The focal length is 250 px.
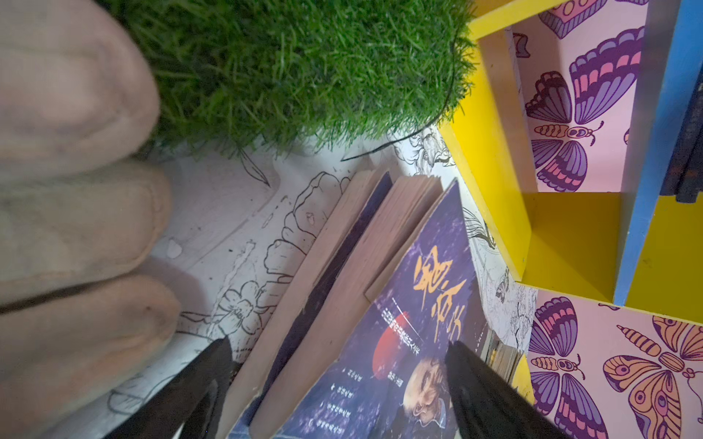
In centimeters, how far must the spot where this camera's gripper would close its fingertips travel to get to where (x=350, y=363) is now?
3.3

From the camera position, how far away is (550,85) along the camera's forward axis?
0.458m

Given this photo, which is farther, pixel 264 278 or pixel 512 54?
pixel 512 54

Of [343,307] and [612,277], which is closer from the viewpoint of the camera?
[343,307]

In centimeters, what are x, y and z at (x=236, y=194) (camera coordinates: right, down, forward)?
(-4.6, -0.8, 11.2)

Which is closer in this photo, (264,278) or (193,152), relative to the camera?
(193,152)

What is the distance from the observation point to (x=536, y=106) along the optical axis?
1.630 feet

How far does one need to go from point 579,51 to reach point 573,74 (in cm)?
3.7

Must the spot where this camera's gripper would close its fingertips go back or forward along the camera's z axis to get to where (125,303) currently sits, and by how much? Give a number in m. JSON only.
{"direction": "back", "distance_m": 0.018}

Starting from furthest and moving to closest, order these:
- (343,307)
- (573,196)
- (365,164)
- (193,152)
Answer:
(573,196), (365,164), (343,307), (193,152)

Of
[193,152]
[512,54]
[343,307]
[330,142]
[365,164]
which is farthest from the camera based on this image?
[512,54]

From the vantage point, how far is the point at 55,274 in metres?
0.064

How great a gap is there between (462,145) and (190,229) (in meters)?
0.251

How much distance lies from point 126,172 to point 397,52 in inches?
5.03

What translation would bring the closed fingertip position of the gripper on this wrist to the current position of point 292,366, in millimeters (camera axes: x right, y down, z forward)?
(-20, 14, 18)

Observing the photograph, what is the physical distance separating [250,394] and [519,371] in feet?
1.117

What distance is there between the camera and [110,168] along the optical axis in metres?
0.069

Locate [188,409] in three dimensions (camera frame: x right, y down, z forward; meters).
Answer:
(-0.041, 0.050, 0.068)

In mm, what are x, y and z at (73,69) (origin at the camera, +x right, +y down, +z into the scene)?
(-53, -27, 49)

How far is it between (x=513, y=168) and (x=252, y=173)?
1.401 ft

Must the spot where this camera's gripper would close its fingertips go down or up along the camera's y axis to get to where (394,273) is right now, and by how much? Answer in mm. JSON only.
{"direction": "up", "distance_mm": 24}

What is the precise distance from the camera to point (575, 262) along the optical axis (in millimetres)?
453

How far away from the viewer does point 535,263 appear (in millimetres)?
491

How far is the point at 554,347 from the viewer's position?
2.150ft

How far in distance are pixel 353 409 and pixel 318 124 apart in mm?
137

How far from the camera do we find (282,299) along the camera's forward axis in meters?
0.129

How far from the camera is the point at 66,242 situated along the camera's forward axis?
6.4 centimetres
